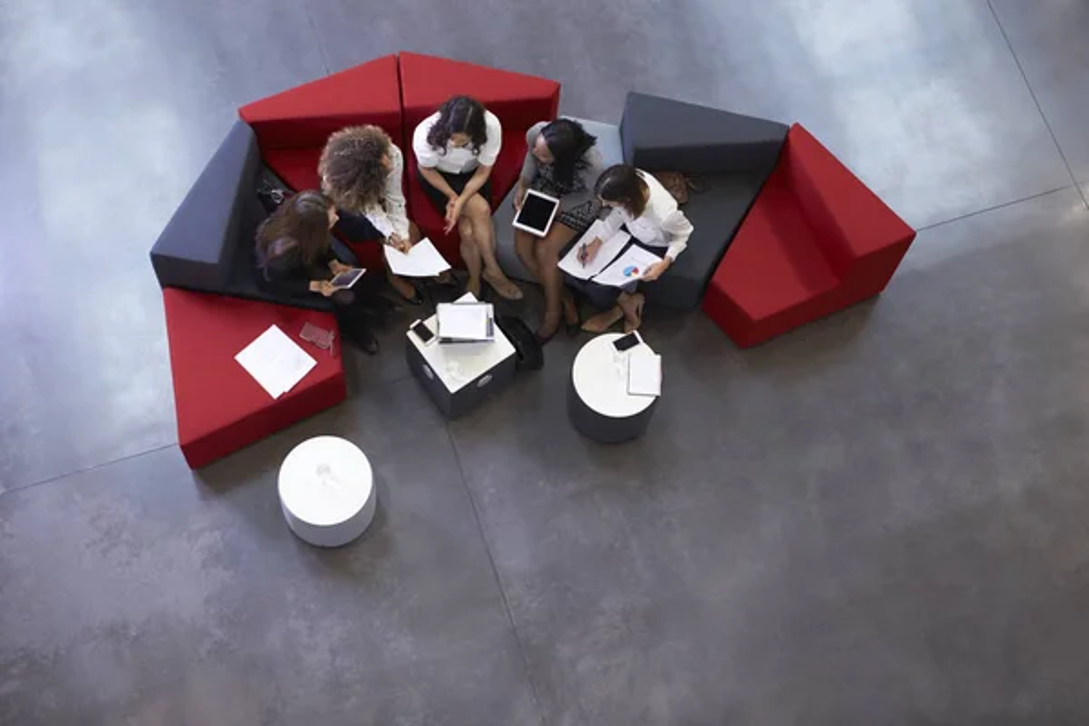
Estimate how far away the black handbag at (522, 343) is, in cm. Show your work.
Endpoints: (510, 315), (535, 370)
True span ≈ 29.8 cm
Span in the image = √((535 - 510)² + (370 - 315)²) = 60 px
Focal length ≈ 1020 px
Depth = focal length × true span / span in the image = 1020 × 29.8 / 60 = 506.6 cm
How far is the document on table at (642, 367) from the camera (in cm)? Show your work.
Endpoints: (644, 344), (644, 396)
True span ≈ 23.8 cm
Span in the image = 396 - 344 = 52 px
Depth = focal length × true span / span in the image = 1020 × 23.8 / 52 = 466.8 cm
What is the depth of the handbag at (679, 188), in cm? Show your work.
Endpoints: (656, 171), (685, 204)
True span ≈ 22.3 cm
Span in the image = √((685 - 656)² + (204 - 171)²) = 44 px
Depth = focal length × true span / span in the image = 1020 × 22.3 / 44 = 517.0 cm
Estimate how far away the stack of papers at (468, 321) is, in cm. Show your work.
Endpoints: (436, 321), (494, 321)
True span ≈ 26.4 cm
Span in the image = 494 - 436 = 58 px
Depth = focal length × true span / span in the image = 1020 × 26.4 / 58 = 464.3 cm
